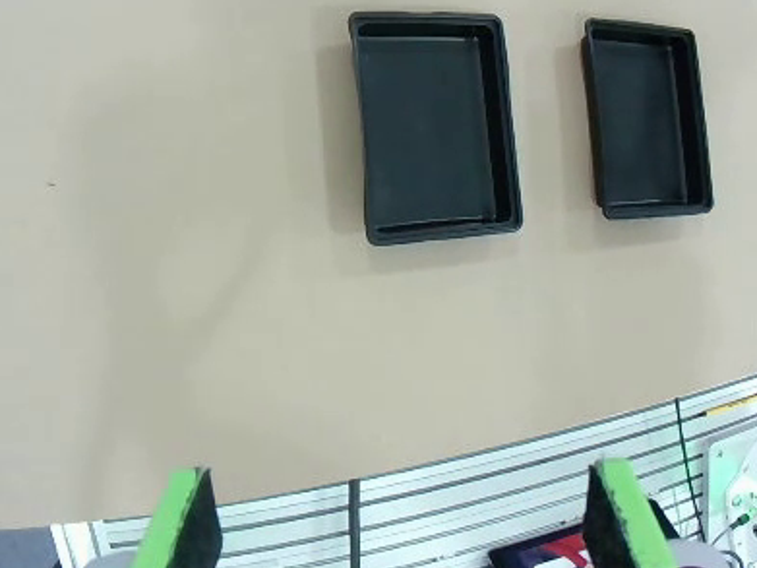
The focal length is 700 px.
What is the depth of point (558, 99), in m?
0.633
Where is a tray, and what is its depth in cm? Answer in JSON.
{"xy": [432, 70], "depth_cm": 59.1}
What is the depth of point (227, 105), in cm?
53.8
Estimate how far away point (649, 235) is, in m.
0.670
